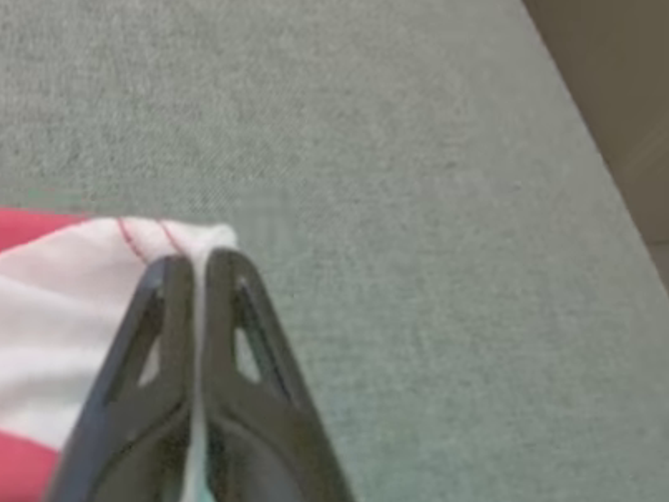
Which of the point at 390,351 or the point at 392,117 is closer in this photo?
the point at 390,351

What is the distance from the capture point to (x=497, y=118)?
254 millimetres

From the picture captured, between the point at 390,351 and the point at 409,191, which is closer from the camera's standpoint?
the point at 390,351

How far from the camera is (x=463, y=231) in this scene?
0.222m

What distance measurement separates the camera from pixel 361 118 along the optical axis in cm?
22.6

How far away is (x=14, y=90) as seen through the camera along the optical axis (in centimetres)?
18.3

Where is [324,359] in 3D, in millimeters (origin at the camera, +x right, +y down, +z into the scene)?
(-3, 24, 183)

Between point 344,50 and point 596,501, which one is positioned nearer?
point 596,501

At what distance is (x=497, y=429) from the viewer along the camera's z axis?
7.71 inches

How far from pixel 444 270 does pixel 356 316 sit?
0.031 metres

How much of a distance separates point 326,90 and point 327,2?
1.43 inches

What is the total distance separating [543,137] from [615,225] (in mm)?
33

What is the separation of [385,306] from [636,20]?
42.9 cm

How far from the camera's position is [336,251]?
20.0 centimetres

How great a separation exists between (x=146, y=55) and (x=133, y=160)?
0.034 m

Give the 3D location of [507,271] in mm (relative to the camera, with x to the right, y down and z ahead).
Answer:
(43, 5, 221)

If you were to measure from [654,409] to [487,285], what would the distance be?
53 millimetres

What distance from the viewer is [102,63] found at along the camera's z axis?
0.651 ft

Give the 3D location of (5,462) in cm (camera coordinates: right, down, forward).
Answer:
(-5.4, 3.5, 13.0)

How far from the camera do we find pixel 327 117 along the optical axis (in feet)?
0.723

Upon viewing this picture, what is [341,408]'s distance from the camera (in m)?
0.180
